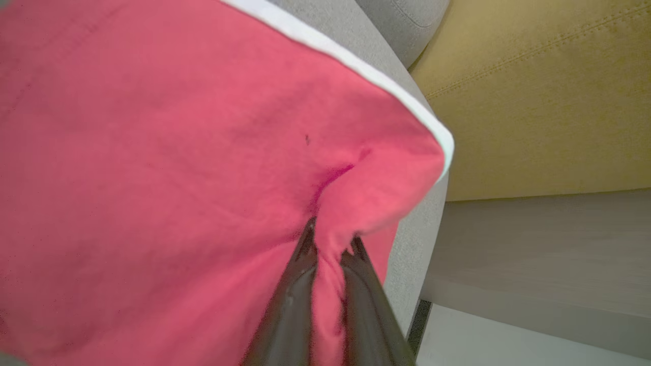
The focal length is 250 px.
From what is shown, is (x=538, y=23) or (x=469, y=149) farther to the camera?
(x=469, y=149)

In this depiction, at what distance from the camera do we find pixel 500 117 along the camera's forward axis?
13.60 inches

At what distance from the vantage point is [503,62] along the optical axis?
31.3 cm

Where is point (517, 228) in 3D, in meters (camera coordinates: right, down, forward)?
(0.368, 0.049, 0.473)

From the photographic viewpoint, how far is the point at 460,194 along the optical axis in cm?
51.4

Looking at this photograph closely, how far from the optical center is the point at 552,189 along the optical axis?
0.401m

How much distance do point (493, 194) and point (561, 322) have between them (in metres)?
0.240

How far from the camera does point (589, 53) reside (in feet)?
0.819

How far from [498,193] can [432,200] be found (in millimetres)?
235

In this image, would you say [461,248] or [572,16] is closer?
[572,16]

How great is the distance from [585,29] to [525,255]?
35.0 centimetres

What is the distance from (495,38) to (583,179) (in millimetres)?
246

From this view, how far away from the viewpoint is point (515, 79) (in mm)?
307

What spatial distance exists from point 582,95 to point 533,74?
0.189 feet

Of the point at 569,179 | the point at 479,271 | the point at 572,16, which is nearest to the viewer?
the point at 572,16

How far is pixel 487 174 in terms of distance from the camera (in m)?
0.435

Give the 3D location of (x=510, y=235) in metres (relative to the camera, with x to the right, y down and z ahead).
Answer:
(0.356, 0.063, 0.475)

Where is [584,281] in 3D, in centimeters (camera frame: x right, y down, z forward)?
(39.3, 11.9, 36.2)

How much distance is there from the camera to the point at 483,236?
513 mm

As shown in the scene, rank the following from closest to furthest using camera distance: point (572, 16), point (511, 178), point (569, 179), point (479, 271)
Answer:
point (572, 16) < point (569, 179) < point (511, 178) < point (479, 271)

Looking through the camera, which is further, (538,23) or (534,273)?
(534,273)

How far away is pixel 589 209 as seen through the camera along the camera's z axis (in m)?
0.401

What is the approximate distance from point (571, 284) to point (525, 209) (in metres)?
0.157
